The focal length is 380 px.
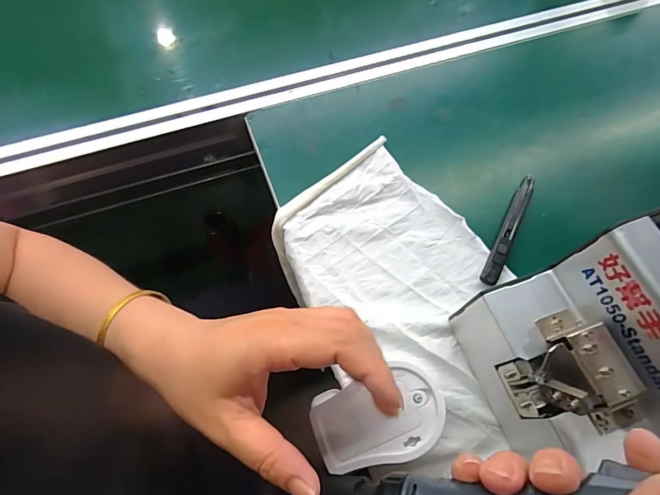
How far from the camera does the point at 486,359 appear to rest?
1.097ft

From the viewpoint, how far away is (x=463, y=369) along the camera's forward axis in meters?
0.32

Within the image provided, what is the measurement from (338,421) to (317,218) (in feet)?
0.61

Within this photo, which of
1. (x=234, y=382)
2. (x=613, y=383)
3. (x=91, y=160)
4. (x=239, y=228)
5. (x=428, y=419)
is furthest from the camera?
(x=239, y=228)

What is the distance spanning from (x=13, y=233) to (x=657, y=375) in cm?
46.6

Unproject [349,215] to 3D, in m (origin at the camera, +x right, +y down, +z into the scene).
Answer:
(0.019, -0.032, 0.379)

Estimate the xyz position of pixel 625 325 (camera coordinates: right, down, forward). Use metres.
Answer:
(0.176, 0.047, 0.229)

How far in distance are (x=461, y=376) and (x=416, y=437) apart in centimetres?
8.4

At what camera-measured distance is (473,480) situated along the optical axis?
17.9 cm

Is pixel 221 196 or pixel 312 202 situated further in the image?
pixel 221 196

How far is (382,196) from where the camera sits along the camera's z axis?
0.39 metres

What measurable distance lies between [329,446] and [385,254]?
17.5 centimetres

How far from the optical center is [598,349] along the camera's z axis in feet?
0.75

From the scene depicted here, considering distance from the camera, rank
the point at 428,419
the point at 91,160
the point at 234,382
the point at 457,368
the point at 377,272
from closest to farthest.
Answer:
1. the point at 234,382
2. the point at 428,419
3. the point at 457,368
4. the point at 377,272
5. the point at 91,160

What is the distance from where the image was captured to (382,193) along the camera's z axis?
1.275 feet

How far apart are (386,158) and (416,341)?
188mm

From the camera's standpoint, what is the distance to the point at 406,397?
0.27 meters

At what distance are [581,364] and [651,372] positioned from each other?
1.46 inches

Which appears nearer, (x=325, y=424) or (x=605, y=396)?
(x=605, y=396)

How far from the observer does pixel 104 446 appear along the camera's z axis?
0.20 m

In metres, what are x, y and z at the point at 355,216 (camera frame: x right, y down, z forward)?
(0.025, -0.031, 0.378)

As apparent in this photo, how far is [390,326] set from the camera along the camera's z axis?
32.7 cm

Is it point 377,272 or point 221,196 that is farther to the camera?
point 221,196
